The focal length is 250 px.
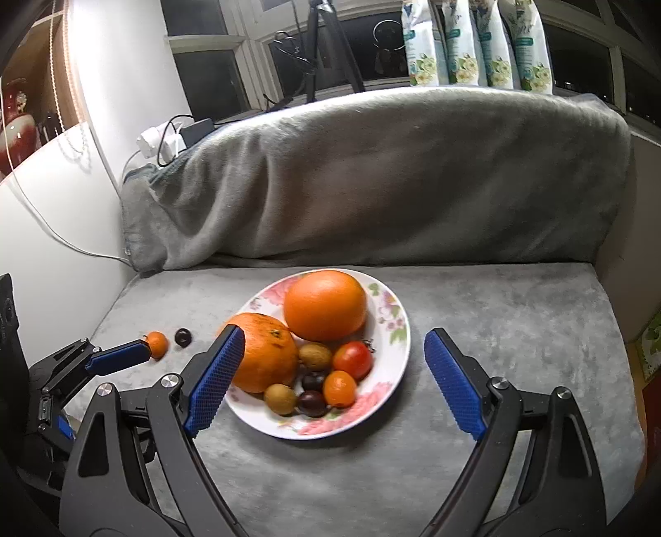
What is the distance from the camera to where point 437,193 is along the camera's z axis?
9.13 inches

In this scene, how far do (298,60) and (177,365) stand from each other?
41.7 cm

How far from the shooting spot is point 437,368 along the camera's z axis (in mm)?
100

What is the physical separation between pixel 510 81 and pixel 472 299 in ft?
1.080

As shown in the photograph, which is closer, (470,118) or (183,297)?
(470,118)

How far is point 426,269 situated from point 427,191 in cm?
9.3

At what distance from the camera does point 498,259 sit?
0.252 m

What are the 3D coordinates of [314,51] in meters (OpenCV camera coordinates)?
(-0.024, -0.274, 0.248)

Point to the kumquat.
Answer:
(158, 343)

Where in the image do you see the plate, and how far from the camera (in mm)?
(389,351), 193 mm

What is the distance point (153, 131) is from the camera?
0.311 meters

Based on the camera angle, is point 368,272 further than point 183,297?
No

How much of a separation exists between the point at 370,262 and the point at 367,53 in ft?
4.620

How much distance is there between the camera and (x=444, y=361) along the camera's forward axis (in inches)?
3.65

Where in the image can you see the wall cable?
(45, 224)

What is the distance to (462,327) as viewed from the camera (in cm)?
21.0

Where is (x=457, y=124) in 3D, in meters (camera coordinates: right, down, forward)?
(0.110, -0.120, 0.183)

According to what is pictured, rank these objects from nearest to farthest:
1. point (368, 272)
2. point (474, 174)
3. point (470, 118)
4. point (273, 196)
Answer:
point (470, 118)
point (474, 174)
point (273, 196)
point (368, 272)

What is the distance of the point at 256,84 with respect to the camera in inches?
32.58

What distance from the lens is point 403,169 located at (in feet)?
0.736
